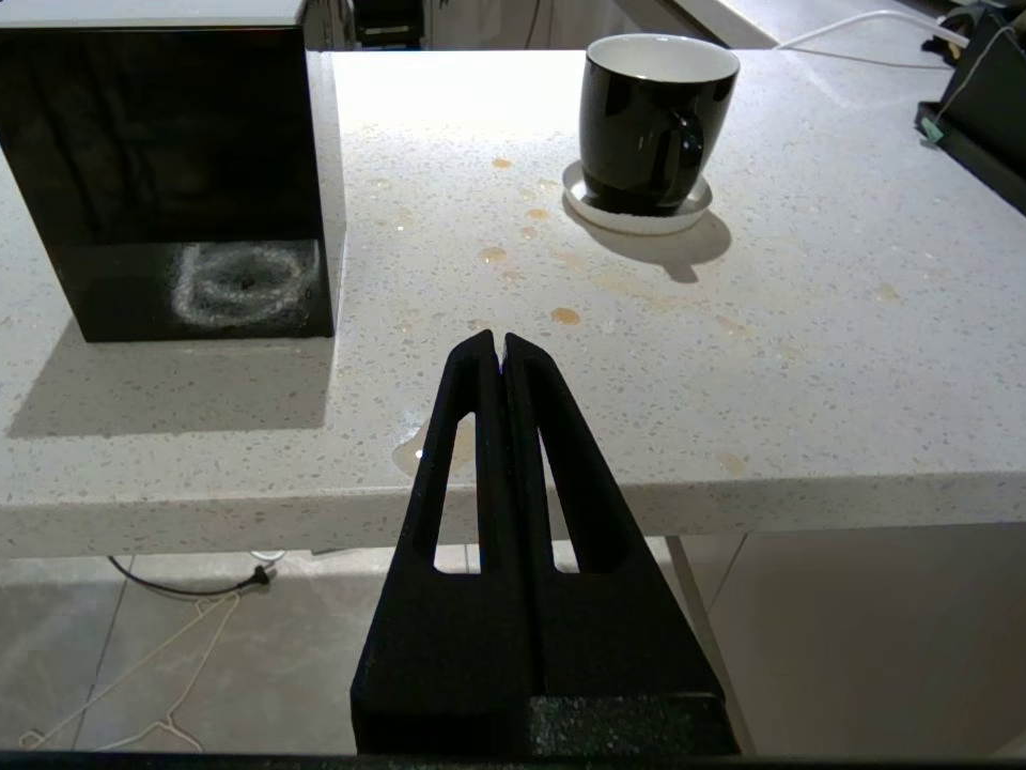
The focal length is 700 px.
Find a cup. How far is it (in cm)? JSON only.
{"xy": [658, 78], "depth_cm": 41.4}
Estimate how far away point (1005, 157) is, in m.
0.519
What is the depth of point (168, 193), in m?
0.319
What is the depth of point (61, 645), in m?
1.200
